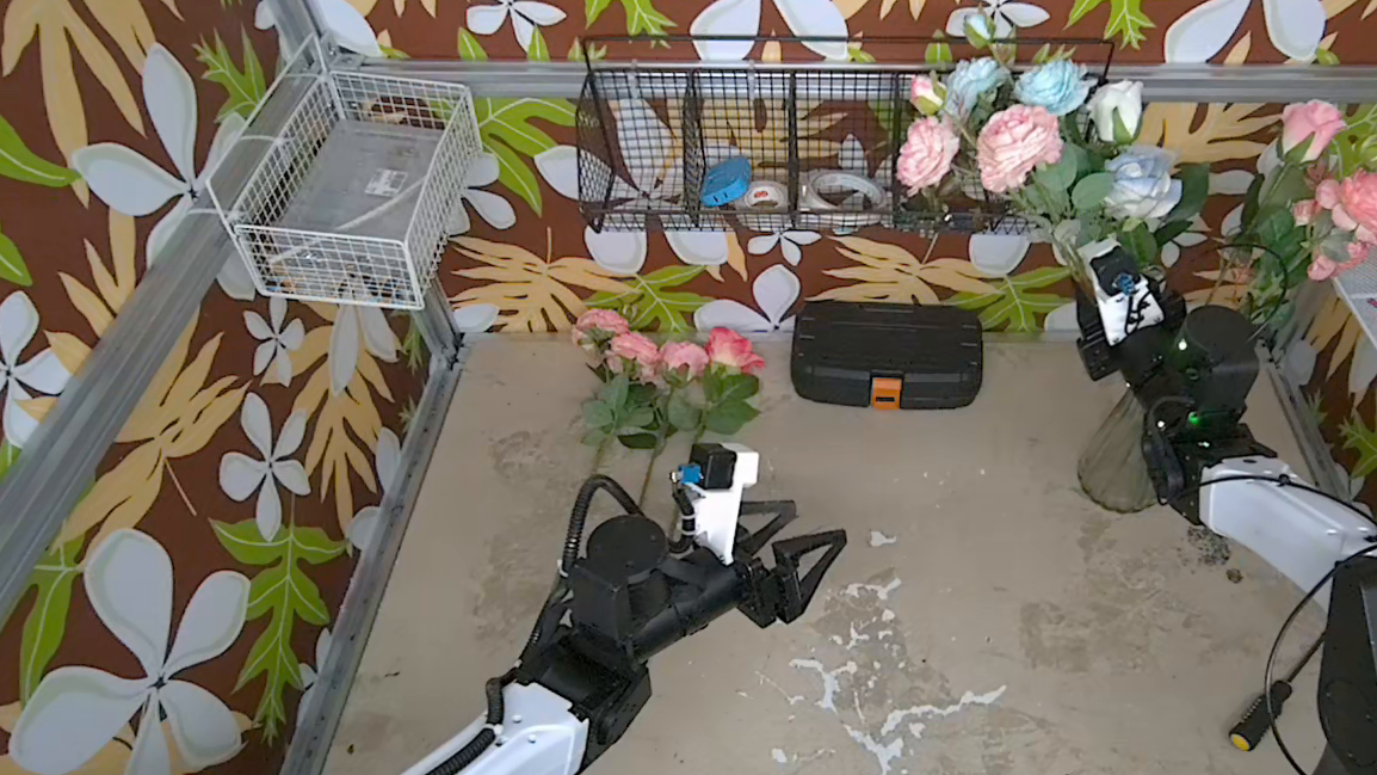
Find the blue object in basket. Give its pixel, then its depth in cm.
(727, 179), 97.7 cm
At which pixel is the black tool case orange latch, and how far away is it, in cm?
(885, 356), 115.0 cm
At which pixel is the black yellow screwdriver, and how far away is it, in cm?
(1243, 733), 85.9 cm
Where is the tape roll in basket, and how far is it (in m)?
(839, 186), 1.001 m
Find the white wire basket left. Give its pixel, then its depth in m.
(347, 190), 0.865 m
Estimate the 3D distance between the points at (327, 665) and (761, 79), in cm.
80.5
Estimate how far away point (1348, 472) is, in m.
1.135
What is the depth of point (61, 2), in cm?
63.0
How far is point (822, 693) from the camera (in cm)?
91.0
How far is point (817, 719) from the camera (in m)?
0.895
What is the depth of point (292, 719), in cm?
92.8
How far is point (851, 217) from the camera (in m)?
0.911
